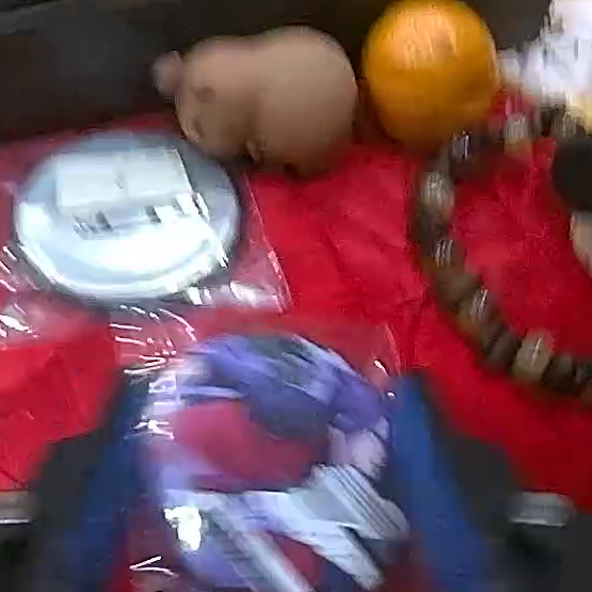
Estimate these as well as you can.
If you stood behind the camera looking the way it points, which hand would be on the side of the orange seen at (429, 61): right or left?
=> Right.
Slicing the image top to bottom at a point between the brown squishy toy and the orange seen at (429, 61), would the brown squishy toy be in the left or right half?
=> Left.
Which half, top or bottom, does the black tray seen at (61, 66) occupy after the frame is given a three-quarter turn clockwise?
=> Bottom.
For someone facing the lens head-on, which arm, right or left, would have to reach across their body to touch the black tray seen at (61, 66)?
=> Left.
